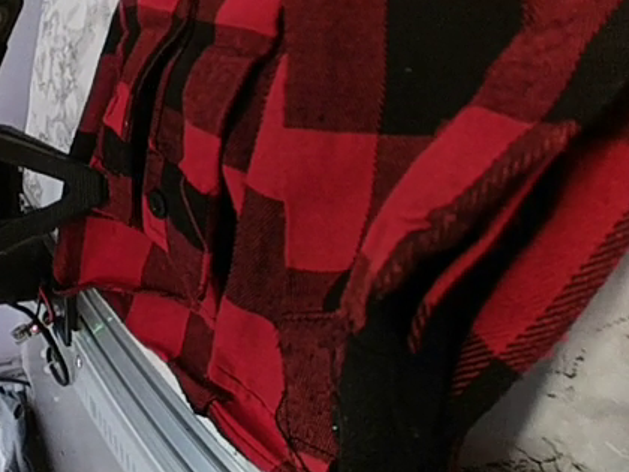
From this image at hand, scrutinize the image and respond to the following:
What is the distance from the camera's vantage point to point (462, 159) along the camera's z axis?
0.309 ft

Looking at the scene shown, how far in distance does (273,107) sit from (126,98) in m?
0.11

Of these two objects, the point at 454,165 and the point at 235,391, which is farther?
the point at 235,391

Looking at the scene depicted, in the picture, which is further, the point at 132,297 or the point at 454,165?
the point at 132,297

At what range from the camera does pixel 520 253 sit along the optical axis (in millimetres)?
96

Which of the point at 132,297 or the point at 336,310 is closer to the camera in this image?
the point at 336,310

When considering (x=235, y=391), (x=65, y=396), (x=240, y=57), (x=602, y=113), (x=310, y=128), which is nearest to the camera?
(x=602, y=113)

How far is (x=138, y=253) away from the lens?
0.749ft

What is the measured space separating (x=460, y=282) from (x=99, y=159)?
19.9cm

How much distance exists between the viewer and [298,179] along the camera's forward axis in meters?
0.13

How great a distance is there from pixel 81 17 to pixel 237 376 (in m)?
0.33

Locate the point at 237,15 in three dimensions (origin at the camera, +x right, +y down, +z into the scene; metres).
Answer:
(-0.026, -0.072, 0.160)

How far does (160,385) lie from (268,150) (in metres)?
0.18

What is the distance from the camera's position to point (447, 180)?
94 mm

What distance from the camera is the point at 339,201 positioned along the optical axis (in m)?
0.13

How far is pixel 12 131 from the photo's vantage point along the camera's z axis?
0.23 meters

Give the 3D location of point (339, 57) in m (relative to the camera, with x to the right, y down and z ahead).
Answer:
(0.006, -0.045, 0.126)

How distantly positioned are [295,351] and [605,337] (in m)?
0.08

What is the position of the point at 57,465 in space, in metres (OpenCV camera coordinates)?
(-0.340, 0.300, 0.578)

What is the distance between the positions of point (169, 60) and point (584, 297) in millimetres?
172

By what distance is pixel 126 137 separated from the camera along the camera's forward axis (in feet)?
0.70

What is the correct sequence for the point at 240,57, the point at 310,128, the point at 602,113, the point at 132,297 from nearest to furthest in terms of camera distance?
1. the point at 602,113
2. the point at 310,128
3. the point at 240,57
4. the point at 132,297

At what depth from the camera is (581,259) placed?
3.43 inches
